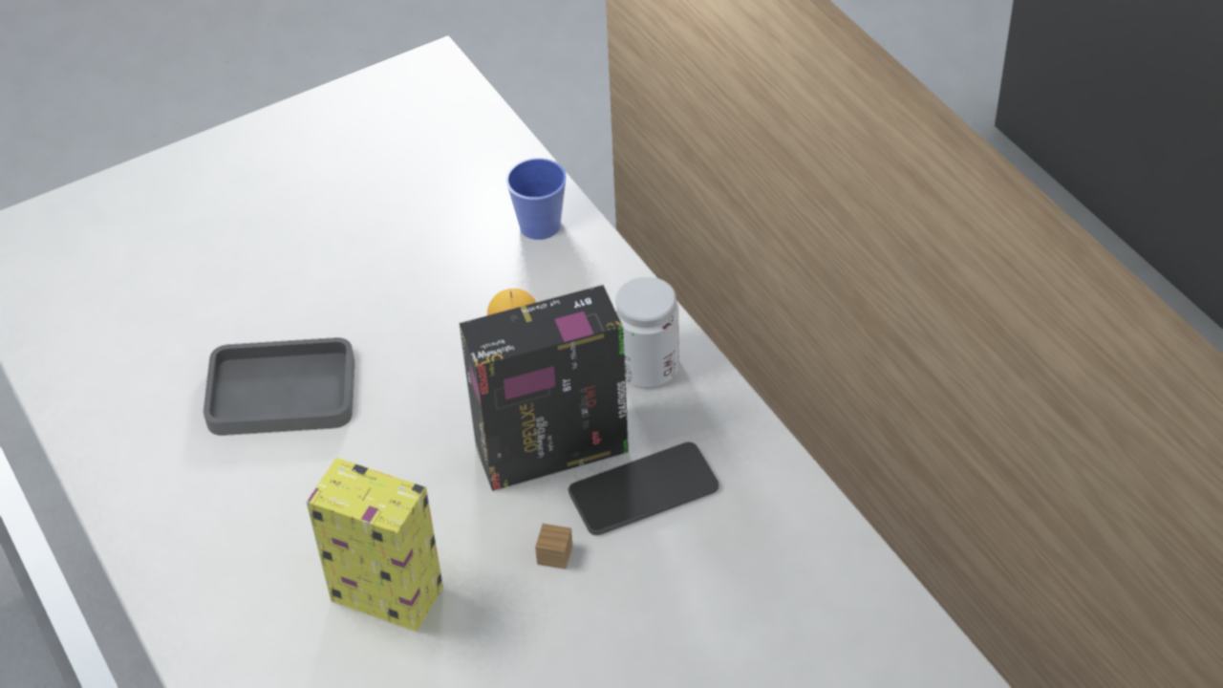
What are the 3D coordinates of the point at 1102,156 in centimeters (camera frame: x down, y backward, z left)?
(-31.7, -324.8, -82.9)

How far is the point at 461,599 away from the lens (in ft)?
6.468

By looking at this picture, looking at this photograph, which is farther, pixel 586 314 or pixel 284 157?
pixel 284 157

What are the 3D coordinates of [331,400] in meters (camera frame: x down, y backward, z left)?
(0.064, -2.154, 0.314)

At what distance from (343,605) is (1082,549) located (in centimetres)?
82.8

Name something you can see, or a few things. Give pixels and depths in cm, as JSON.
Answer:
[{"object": "box", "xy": [375, 543], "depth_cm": 185.2}, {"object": "cube", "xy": [553, 546], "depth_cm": 197.4}]

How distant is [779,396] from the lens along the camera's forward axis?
274.5 centimetres

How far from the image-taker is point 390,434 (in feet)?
6.964

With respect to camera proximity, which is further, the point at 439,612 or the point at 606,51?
the point at 606,51

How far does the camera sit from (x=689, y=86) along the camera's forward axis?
2585mm

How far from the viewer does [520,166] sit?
2300mm

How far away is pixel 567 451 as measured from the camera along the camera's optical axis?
2056 mm

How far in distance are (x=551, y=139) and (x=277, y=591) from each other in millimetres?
1681

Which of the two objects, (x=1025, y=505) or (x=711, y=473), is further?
(x=1025, y=505)

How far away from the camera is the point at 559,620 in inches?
76.77

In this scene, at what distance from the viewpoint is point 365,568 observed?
189.5 centimetres

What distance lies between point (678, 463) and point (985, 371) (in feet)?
1.267

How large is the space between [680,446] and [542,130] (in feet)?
5.100
